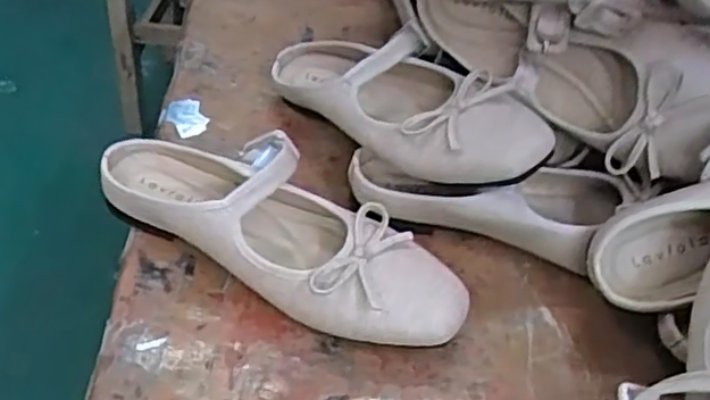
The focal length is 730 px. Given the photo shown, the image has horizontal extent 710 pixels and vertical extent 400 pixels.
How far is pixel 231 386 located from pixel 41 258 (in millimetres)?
1091

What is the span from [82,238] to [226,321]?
1.042 metres

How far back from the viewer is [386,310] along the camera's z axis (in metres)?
0.396

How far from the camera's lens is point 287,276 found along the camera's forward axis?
40.1cm

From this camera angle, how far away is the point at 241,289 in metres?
0.441

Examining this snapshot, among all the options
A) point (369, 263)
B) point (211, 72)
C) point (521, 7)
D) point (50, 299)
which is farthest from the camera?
point (50, 299)

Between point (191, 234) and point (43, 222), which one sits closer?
point (191, 234)

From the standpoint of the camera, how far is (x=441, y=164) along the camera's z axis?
43.2cm

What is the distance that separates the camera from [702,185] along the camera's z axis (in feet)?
1.335

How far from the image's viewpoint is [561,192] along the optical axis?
511 millimetres

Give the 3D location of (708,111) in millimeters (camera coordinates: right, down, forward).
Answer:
(199, -50, 412)

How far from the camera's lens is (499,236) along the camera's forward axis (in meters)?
0.467

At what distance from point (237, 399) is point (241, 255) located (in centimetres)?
7.8

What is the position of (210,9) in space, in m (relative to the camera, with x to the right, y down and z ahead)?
(-0.128, -0.168, 0.648)

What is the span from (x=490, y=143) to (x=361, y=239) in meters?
0.094

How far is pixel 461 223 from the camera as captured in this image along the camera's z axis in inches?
18.29

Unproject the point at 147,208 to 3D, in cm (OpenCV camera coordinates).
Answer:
(-12.5, 0.5, 44.2)

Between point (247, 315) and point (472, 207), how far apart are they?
5.90 inches

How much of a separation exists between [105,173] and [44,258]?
3.271 feet

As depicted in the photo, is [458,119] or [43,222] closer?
[458,119]

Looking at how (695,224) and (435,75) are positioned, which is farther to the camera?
(435,75)

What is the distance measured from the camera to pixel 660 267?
41.6 centimetres

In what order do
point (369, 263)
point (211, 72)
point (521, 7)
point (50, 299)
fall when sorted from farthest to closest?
1. point (50, 299)
2. point (211, 72)
3. point (521, 7)
4. point (369, 263)
